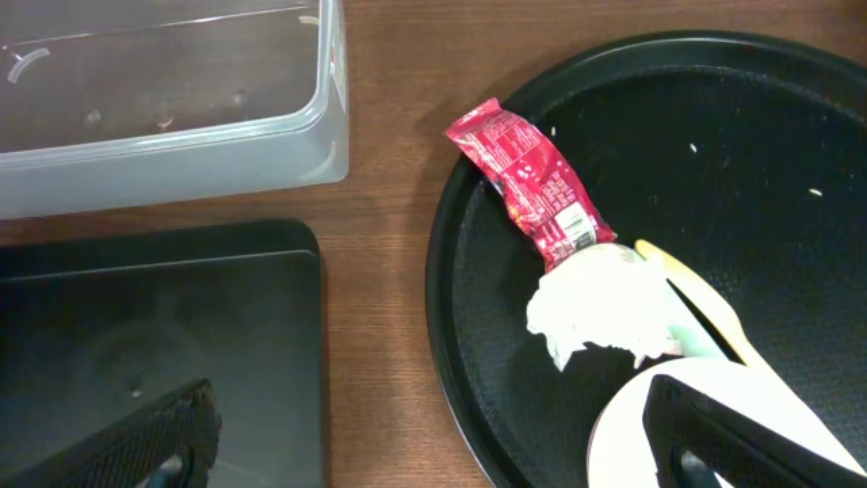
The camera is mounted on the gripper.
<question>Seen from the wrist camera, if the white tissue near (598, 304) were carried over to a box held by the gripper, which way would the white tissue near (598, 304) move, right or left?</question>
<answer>Left</answer>
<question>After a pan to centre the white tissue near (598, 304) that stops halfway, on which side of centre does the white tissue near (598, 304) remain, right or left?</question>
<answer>Right</answer>
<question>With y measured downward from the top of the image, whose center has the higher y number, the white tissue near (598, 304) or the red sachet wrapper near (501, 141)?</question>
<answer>The white tissue</answer>
